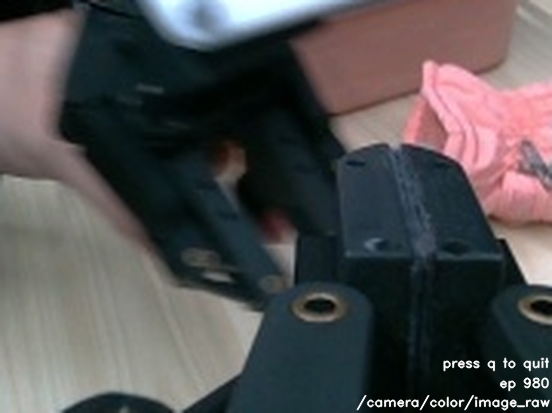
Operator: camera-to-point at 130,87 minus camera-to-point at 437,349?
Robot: 0.108 meters
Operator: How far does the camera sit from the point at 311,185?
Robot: 0.208 meters
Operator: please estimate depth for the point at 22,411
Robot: 0.290 meters
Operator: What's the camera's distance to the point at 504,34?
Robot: 0.405 meters
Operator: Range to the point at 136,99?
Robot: 0.183 meters
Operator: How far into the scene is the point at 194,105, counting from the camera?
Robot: 0.191 meters
